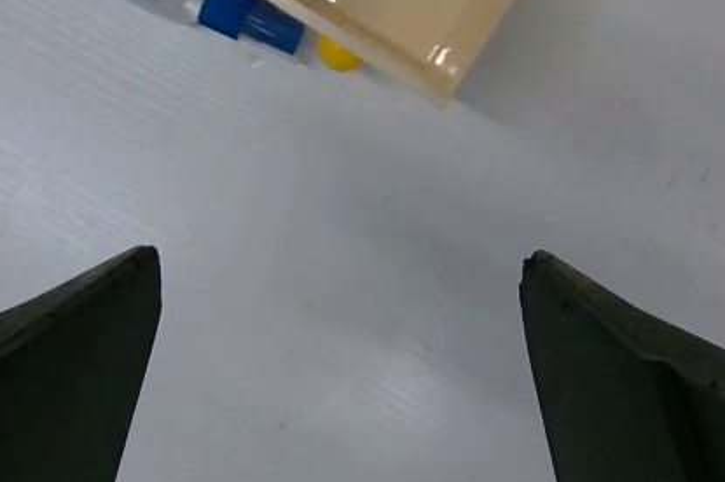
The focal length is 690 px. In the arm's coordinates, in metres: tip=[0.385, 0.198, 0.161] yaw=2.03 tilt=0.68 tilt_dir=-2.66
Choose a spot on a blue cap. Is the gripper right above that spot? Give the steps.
Blue cap: pixel (234, 11)
Spot straight below the gripper: (358, 157)
Offset right in the picture ≈ -0.044 m
Offset up in the picture ≈ 0.057 m
Picture right, in the arm's axes = (cos(yaw), sin(yaw)) = (cos(2.03), sin(2.03)) = (-0.443, 0.896)
Picture up, in the arm's axes = (-sin(yaw), cos(yaw)) = (-0.896, -0.443)
Move = offset right · picture right + offset up · picture up = -0.044 · (-0.443, 0.896) + 0.057 · (-0.896, -0.443) = (-0.032, -0.065) m
Target = tip + move = (0.385, 0.198) + (-0.032, -0.065) = (0.353, 0.133) m
Distance to move = √((-0.032)² + (-0.065)²) = 0.072 m
Lined up (within 0.02 m)? 0.072 ≥ 0.02, so no
